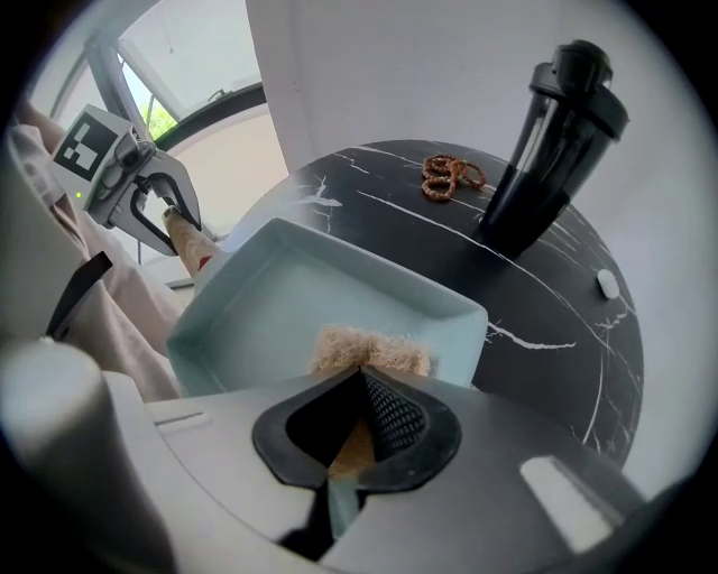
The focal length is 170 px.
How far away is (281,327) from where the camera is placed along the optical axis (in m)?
0.132

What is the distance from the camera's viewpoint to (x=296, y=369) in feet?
0.379

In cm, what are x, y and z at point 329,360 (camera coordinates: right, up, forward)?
(-2.4, -5.8, 12.1)

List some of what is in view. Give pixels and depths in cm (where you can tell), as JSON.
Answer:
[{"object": "pale blue pan", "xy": [304, 297], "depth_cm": 14.5}, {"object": "black lidded bottle", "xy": [550, 147]}]

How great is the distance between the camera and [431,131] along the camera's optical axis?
458 mm

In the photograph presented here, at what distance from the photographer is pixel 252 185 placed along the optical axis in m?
0.897

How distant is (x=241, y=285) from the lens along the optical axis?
0.482ft

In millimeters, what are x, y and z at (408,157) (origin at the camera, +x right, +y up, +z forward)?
(96, 250, 284)

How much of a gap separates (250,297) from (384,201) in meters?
0.194

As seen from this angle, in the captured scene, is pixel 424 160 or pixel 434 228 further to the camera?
pixel 424 160

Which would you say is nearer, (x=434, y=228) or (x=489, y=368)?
(x=489, y=368)

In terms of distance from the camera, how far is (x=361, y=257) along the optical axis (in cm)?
13.3

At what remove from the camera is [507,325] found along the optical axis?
0.401 feet

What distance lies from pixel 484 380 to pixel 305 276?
17.7 centimetres

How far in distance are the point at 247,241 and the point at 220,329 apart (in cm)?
8.6

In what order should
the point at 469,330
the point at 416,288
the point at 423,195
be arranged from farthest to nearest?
1. the point at 423,195
2. the point at 416,288
3. the point at 469,330

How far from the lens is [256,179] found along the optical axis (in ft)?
2.849

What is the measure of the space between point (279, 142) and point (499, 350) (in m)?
0.762
